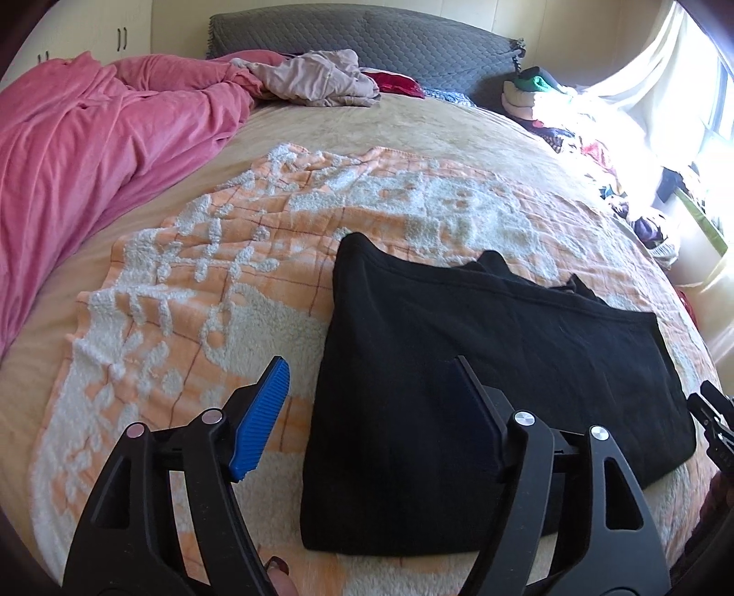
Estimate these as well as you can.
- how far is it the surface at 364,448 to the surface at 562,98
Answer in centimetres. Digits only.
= 194
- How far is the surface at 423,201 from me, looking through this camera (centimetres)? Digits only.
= 36
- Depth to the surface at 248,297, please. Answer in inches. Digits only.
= 8
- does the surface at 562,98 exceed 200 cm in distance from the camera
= No.
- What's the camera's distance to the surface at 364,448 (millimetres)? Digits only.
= 136
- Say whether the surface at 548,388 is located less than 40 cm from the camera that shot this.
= Yes.
